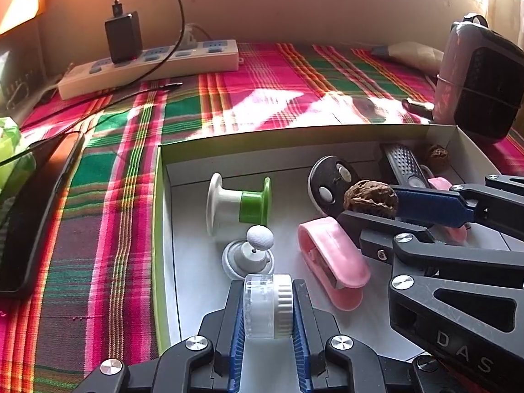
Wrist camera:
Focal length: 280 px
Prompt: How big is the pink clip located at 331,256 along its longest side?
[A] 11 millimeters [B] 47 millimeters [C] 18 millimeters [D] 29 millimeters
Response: [B]

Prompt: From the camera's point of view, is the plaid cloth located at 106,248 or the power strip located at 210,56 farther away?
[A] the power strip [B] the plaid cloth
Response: [A]

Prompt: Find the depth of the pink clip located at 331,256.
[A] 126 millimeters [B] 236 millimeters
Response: [A]

